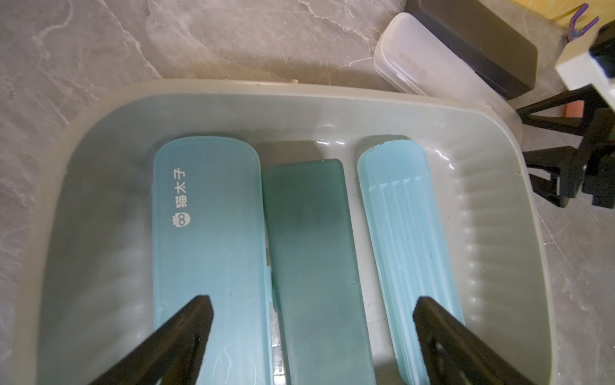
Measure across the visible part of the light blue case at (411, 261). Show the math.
Physical span ≈ 7.2 cm
Opposite edges: (377, 269), (448, 254)
Apparent span = √((448 - 377)² + (269 - 254)²) = 73 px
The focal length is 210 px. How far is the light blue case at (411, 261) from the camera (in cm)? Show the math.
Depth = focal length · physical span / apparent span = 210 · 7.2 / 73 = 20.7 cm
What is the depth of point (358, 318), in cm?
17.5
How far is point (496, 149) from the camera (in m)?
0.21
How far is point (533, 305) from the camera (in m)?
0.20
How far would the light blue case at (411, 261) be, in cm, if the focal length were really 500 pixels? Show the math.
Depth = focal length · physical span / apparent span = 500 · 7.2 / 73 = 49.3 cm
